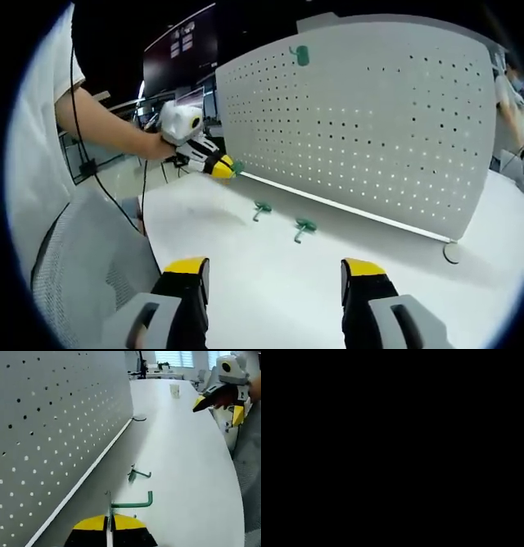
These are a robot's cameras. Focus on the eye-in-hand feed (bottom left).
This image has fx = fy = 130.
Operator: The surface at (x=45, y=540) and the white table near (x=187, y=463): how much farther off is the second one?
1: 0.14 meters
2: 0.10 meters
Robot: 1
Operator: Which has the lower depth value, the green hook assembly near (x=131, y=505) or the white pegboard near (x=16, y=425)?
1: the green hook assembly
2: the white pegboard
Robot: 2
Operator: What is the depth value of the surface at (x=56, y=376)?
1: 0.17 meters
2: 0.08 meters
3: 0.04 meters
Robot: 1
